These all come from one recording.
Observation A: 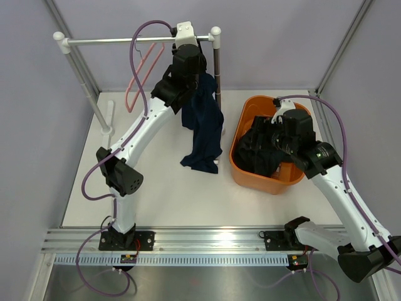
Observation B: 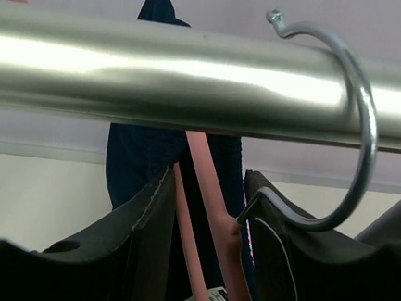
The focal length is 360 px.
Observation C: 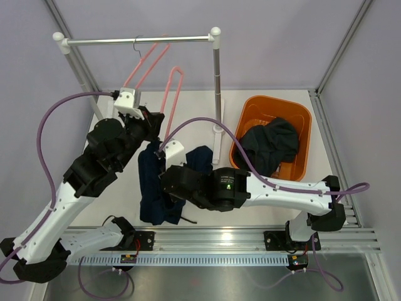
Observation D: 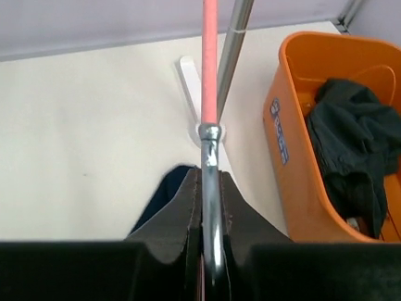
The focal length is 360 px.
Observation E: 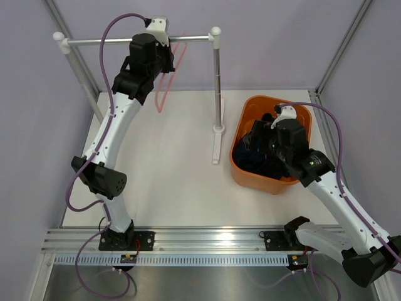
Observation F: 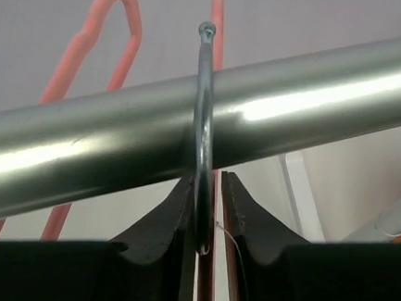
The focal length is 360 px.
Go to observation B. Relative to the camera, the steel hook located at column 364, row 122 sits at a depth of 3.0 in.
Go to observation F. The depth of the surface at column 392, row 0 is 18.9 in.
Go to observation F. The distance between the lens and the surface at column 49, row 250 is 1.4 in.
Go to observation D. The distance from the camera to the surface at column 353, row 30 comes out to 38.7 in.
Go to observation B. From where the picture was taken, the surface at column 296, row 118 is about 3.2 in away.
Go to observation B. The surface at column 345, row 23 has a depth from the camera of 15.3 in.
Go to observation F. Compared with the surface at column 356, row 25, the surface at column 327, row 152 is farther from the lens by 4.1 in.
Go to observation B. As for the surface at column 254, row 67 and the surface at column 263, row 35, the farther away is the surface at column 263, row 35.
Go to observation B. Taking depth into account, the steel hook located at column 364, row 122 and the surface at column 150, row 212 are 2.3 in apart.
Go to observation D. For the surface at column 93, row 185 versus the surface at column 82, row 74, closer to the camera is the surface at column 93, row 185.
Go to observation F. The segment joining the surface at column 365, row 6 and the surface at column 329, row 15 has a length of 2.1 in.
